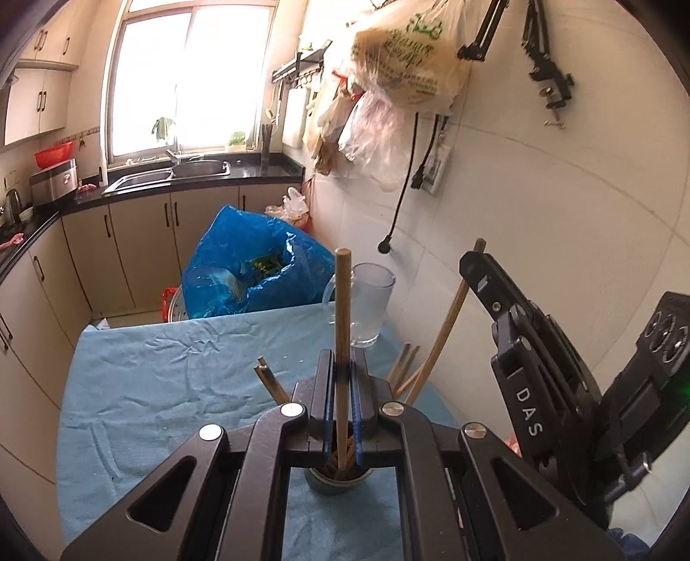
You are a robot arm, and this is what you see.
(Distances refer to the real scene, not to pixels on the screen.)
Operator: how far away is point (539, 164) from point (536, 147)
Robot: 3.0 centimeters
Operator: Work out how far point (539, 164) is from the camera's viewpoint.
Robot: 30.4 centimeters
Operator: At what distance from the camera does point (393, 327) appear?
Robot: 75.5 centimeters
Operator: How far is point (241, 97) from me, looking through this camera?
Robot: 135.1 centimeters
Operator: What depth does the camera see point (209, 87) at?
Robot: 121.2 centimeters
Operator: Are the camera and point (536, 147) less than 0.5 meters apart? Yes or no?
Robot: Yes
